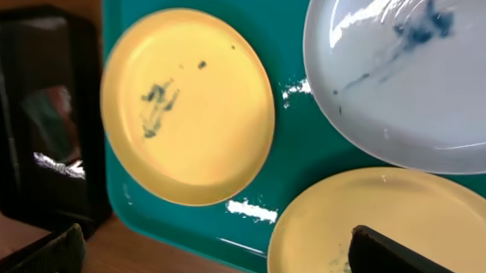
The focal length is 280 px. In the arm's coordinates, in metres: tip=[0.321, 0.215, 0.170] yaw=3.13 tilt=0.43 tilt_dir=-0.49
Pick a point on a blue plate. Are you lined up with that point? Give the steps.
Blue plate: pixel (408, 79)
Where the gripper would land: (288, 135)
Error right in the image ~ 0.083 m
Error up in the image ~ 0.052 m
Image right, in the arm's axes = (cos(yaw), sin(yaw)) = (cos(3.13), sin(3.13)) = (-1.000, 0.012)
Image up, in the arm's axes = (-sin(yaw), cos(yaw)) = (-0.012, -1.000)
Move = error right * image right + error up * image up = 0.083 * (-1.000, 0.012) + 0.052 * (-0.012, -1.000) = (-0.084, -0.051) m
Goal = tip + move = (0.321, 0.215) + (-0.084, -0.051) = (0.237, 0.164) m
Distance to move = sqrt((-0.084)**2 + (-0.051)**2) = 0.098 m
Lined up (within 0.02 m)? 0.098 >= 0.02, so no
